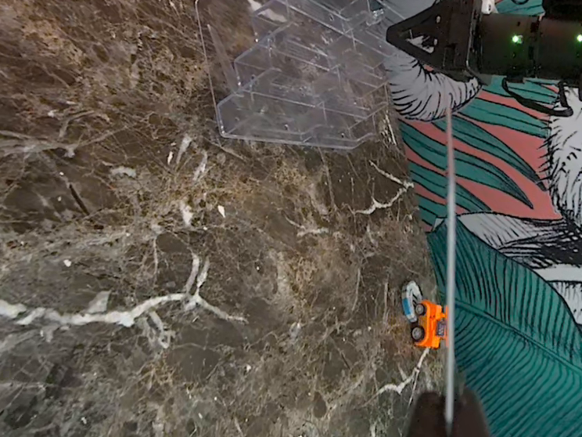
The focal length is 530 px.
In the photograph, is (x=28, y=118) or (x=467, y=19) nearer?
(x=28, y=118)

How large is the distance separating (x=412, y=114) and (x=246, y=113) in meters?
0.426

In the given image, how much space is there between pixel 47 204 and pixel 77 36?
0.094 m

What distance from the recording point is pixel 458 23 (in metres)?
0.447

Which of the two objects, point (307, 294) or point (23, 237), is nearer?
point (23, 237)

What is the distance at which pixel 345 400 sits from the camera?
45.6cm

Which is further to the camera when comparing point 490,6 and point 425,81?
point 425,81

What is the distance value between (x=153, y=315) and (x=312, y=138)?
0.213 meters

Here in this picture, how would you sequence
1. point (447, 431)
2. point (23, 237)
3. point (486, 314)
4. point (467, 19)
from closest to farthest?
point (447, 431), point (23, 237), point (467, 19), point (486, 314)

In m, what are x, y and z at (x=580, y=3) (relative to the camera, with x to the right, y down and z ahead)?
(0.256, -0.179, 0.408)

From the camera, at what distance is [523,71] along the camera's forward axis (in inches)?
17.51

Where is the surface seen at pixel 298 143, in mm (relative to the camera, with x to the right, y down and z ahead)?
(9, -64, 486)

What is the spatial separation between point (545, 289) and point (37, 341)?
23.03 inches

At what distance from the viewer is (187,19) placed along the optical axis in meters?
0.407

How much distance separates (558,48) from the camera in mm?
413

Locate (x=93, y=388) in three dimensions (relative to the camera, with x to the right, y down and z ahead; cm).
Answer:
(-8.4, 7.0, 30.0)

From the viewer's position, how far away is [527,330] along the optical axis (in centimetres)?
68.3

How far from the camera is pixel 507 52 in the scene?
443 millimetres

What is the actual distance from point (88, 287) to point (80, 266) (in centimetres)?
1.0

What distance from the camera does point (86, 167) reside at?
320mm

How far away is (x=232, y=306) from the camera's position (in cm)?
38.1

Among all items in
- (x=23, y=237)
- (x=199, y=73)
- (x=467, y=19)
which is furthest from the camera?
(x=467, y=19)

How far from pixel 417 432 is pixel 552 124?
0.674 meters
